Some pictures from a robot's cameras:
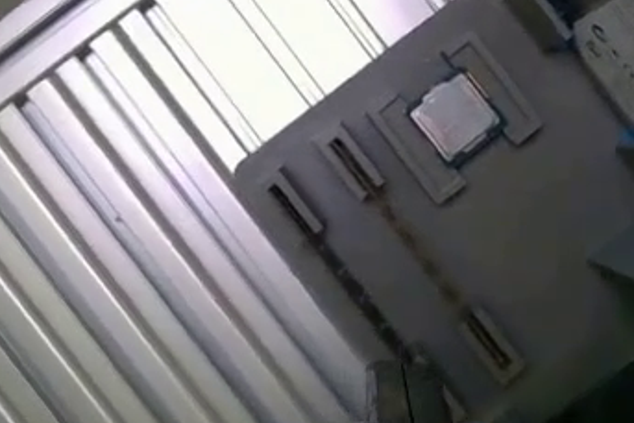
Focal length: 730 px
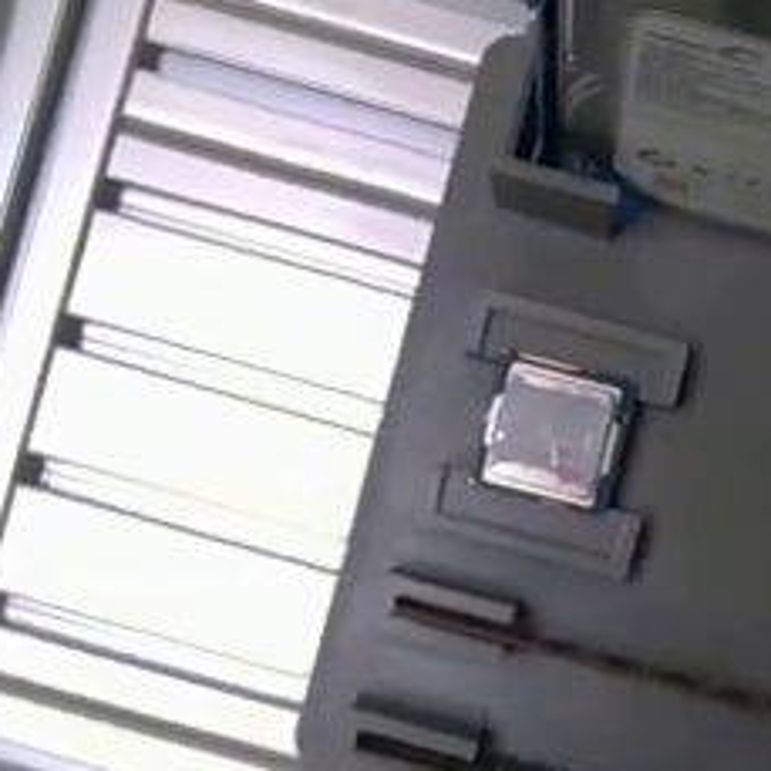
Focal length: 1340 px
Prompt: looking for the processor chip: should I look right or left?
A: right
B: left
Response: A

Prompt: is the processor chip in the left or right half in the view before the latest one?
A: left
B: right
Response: B

